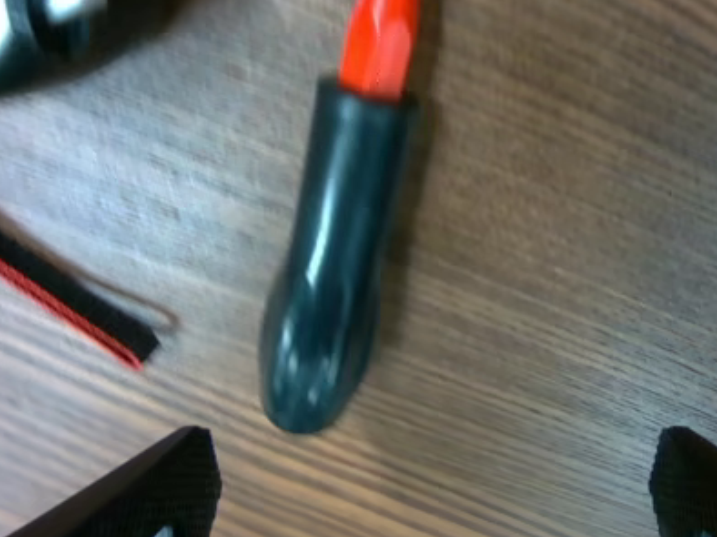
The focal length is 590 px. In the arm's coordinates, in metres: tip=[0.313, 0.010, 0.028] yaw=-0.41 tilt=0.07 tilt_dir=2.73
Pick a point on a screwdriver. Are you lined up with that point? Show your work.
Screwdriver: pixel (319, 324)
Where the gripper would land: (449, 316)
Error right in the image ≈ -0.024 m
Error up in the image ≈ 0.009 m
Image right, in the arm's axes = (cos(yaw), sin(yaw)) = (cos(-0.41), sin(-0.41)) = (0.917, -0.399)
Image up, in the arm's axes = (-sin(yaw), cos(yaw)) = (0.399, 0.917)
Move = error right × image right + error up × image up = -0.024 × (0.917, -0.399) + 0.009 × (0.399, 0.917) = (-0.018, 0.018) m
Target = tip + move = (0.313, 0.010) + (-0.018, 0.018) = (0.295, 0.028) m
Length of the move = √((-0.018)² + 0.018²) = 0.025 m
Lined up (within 0.02 m)? 0.025 ≥ 0.02, so no
